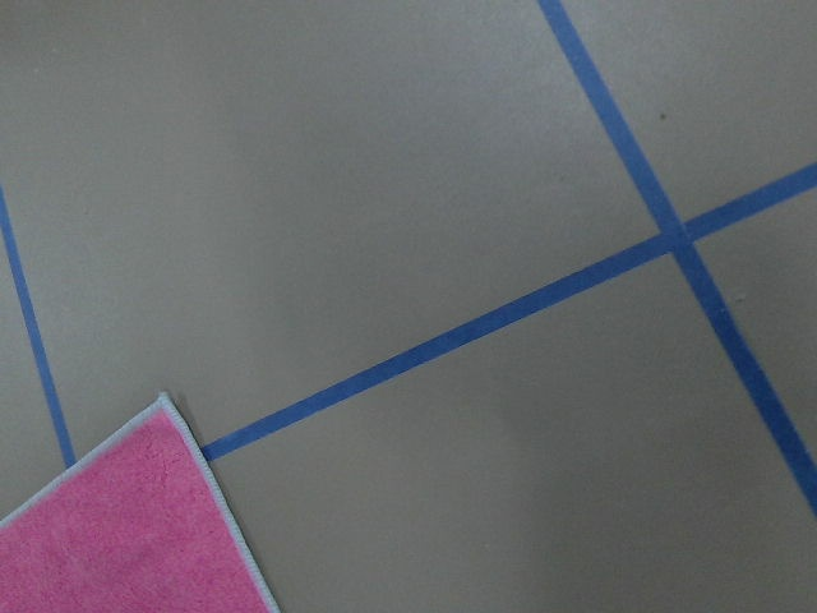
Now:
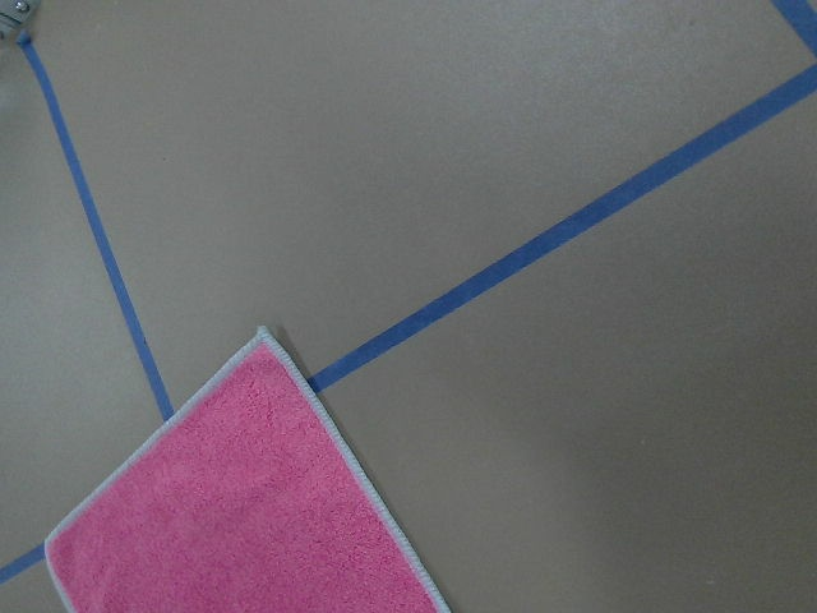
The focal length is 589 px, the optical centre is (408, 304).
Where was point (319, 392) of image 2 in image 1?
[211, 461]
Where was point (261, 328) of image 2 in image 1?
[162, 395]
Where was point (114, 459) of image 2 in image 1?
[15, 497]
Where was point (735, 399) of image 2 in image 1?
[564, 518]
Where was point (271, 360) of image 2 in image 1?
[169, 426]
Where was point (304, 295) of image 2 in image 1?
[206, 368]
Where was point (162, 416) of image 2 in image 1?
[64, 463]
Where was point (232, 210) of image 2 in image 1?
[147, 275]
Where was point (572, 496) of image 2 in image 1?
[423, 585]
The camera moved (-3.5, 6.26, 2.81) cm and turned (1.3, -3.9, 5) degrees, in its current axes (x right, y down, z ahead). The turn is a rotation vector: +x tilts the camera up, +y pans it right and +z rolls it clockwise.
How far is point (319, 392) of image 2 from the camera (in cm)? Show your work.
Same point in image 1: (211, 461)
Lens distortion: small
With the camera's turn undone = (211, 461) rotated by (-1.3, 3.9, -5) degrees = (268, 487)
Shift in y = 487 - 392 = 95 px
Pixels from centre = 487 - 304 = 183 px
Depth = (focal length × move down - pixels from centre × move ahead) / shift = (589 × 6.26 - 183 × 2.81) / 95 = (3687.14 - 514.23) / 95 = 3172.91 / 95 = 33.4 cm
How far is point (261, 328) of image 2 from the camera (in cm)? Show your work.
Same point in image 1: (162, 395)
Lens distortion: small
With the camera's turn undone = (162, 395) rotated by (-1.3, 3.9, -5) degrees = (216, 425)
Shift in y = 425 - 328 = 97 px
Pixels from centre = 425 - 304 = 121 px
Depth = (focal length × move down - pixels from centre × move ahead) / shift = (589 × 6.26 - 121 × 2.81) / 97 = (3687.14 - 340.01) / 97 = 3347.13 / 97 = 34.5 cm
